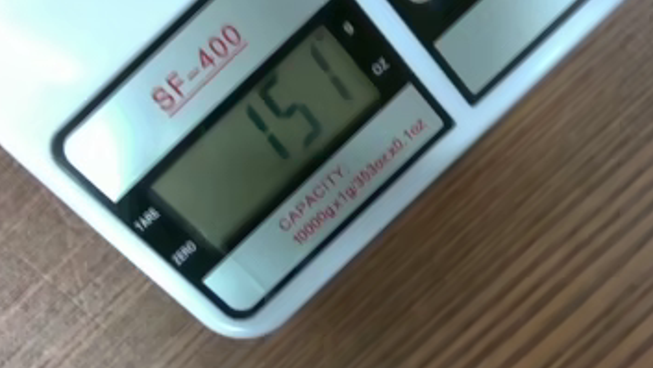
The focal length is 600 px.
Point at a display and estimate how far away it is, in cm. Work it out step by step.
Position in the image: (261, 147)
Edges: (186, 219), (352, 61)
Apparent size = sqrt((352 - 186)**2 + (219 - 61)**2) = 229 px
Real size ~ 5.0 cm
Distance = focal length * real size / apparent size = 600 * 5.0 / 229 = 13.1 cm
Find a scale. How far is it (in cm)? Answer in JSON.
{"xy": [237, 76], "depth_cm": 12.5}
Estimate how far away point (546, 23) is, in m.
0.137
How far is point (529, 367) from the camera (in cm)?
17.0
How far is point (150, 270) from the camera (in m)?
0.131
